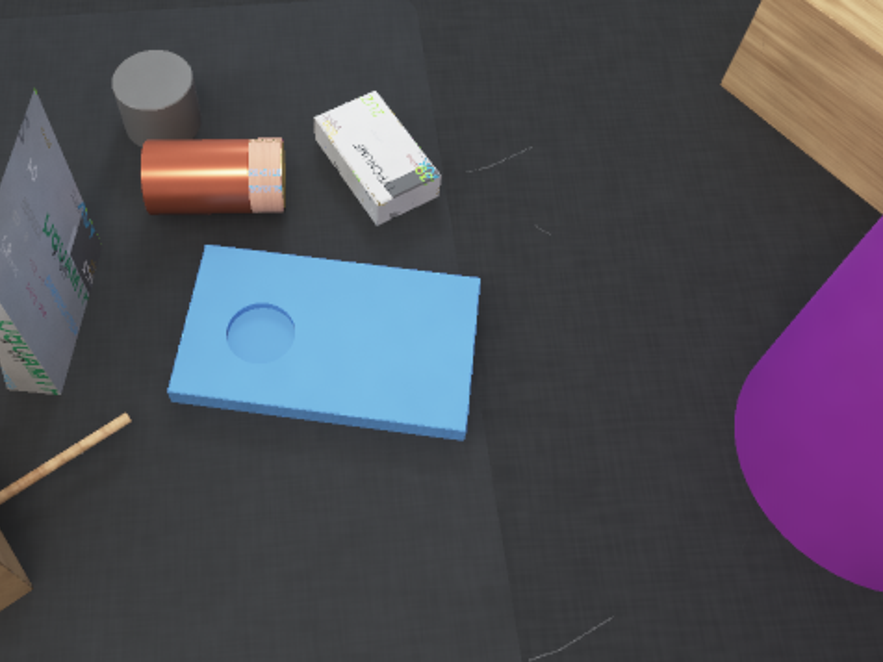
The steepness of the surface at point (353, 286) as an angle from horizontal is 0°.
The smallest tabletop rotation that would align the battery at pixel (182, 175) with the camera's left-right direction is 4°.
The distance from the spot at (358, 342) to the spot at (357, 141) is 0.101 m.
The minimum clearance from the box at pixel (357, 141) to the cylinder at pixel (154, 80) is 0.057 m.
